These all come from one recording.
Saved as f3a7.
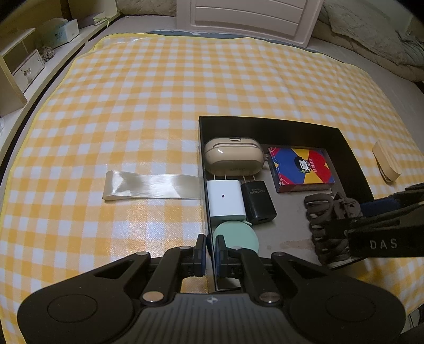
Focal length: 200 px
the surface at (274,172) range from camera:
24.5 cm
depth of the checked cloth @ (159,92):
31.3 cm
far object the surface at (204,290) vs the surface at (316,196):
the surface at (316,196)
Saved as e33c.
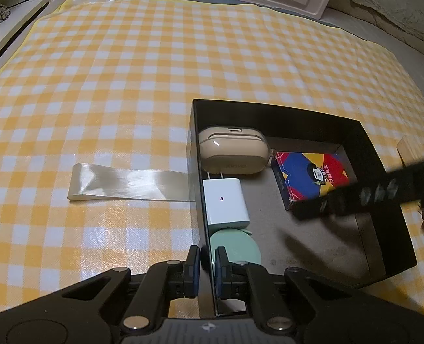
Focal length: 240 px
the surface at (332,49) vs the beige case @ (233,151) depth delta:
24.9 cm
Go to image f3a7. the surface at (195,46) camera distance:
41.5 cm
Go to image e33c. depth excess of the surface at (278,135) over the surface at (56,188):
6.1 cm
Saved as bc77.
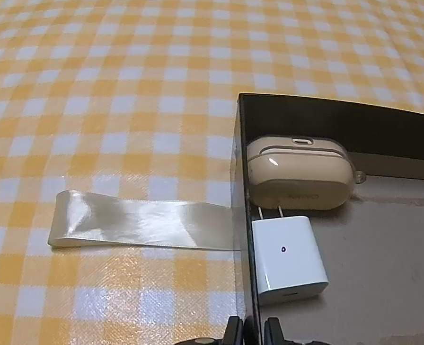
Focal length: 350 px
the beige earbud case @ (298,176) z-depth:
20.5 cm
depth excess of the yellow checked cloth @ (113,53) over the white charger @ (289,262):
14.0 cm
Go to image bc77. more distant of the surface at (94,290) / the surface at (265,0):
the surface at (265,0)
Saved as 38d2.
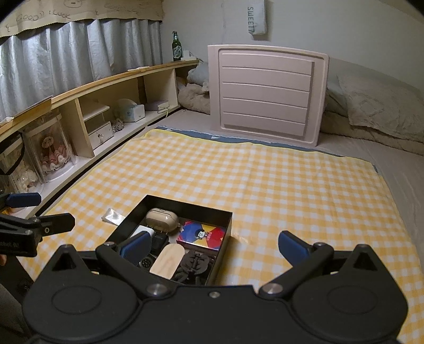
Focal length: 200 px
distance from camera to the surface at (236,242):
40.1 cm
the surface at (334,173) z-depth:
57.7 cm
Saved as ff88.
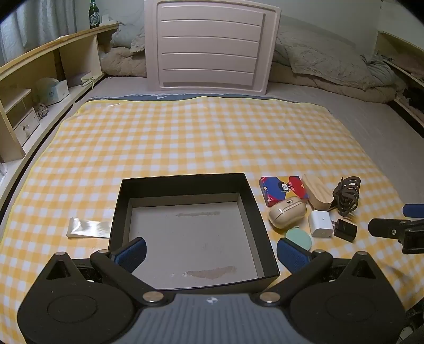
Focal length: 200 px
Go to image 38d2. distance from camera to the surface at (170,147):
74.2 cm
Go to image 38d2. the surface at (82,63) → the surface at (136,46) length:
46.5 cm
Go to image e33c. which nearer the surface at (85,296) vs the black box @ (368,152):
the surface at (85,296)
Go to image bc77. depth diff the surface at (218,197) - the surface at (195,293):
4.0 cm
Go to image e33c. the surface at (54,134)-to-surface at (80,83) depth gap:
4.5 cm
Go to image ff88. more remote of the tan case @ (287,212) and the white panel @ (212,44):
the white panel
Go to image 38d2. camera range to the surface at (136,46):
103.9 cm
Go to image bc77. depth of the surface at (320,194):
21.4 cm
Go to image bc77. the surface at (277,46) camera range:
35.0 cm
